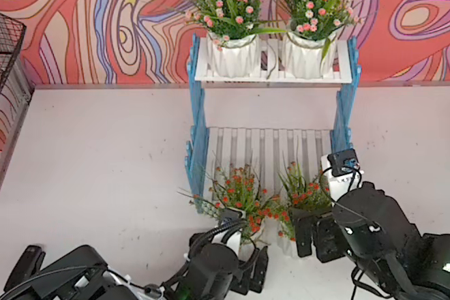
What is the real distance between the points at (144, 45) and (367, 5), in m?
0.515
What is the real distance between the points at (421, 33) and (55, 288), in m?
0.976
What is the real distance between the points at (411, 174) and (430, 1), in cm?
38.1
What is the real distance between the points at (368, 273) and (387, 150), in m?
0.579
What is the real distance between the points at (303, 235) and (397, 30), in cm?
67.4
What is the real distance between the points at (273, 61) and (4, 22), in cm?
47.2
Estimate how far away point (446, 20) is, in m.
1.134
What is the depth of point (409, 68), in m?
1.243
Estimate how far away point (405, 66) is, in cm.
123.7
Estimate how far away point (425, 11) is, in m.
1.120
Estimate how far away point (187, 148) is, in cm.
90.9
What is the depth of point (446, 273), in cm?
51.3
